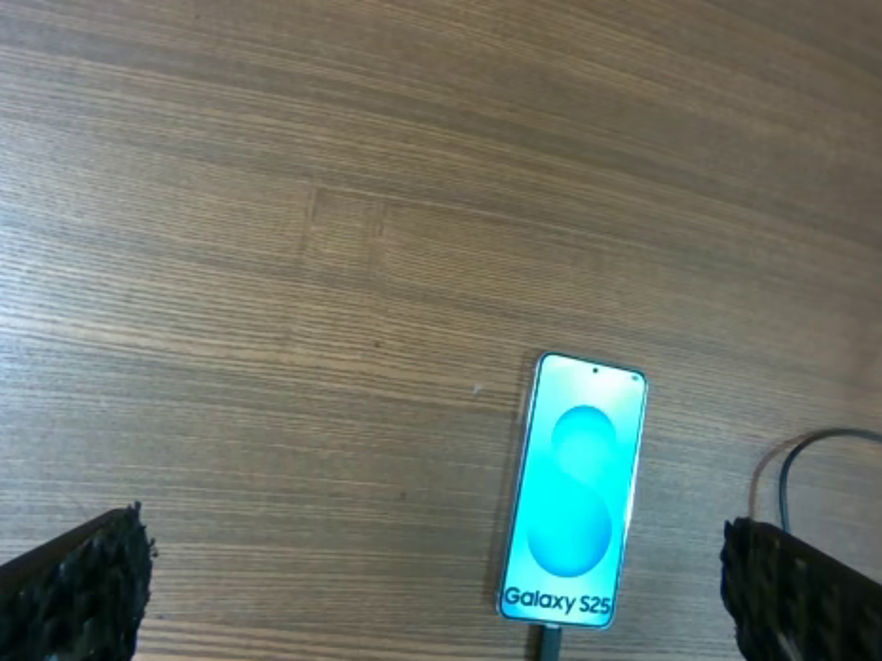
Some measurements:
Prompt: Measure the phone near column 590, row 394 for me, longest side. Roughly is fine.
Response: 14 centimetres.

Prompt: How far is the phone near column 590, row 394 from me, looking through this camera? Roughly is fine.
Response: 35 centimetres.

